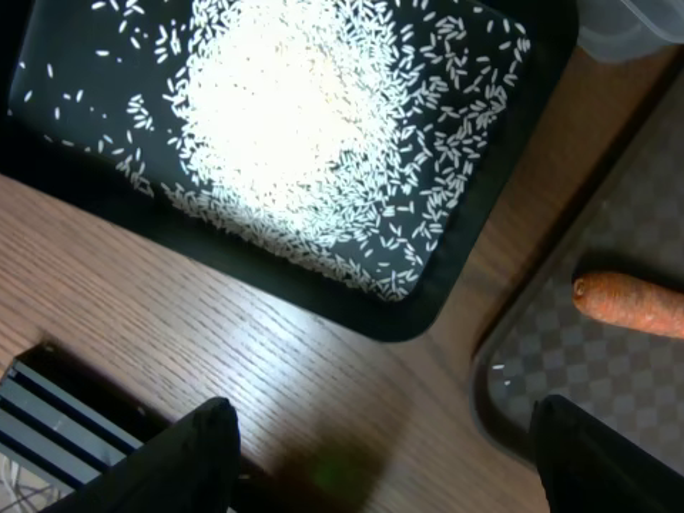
The z-distance from the camera to the surface at (97, 130) is 267mm.
The z-distance from the camera to the surface at (527, 191) is 251mm.
The z-distance from the camera to the surface at (604, 272) is 236mm.
The z-distance from the camera to the surface at (314, 374) is 285mm.
The z-distance from the camera to the surface at (19, 67) is 265mm.
The z-distance from the camera to the surface at (275, 278) is 255mm.
The segment joining the surface at (451, 264) and the surface at (19, 67) has a length of 258mm.
The distance from the camera to the surface at (451, 264) comes out to 249mm.
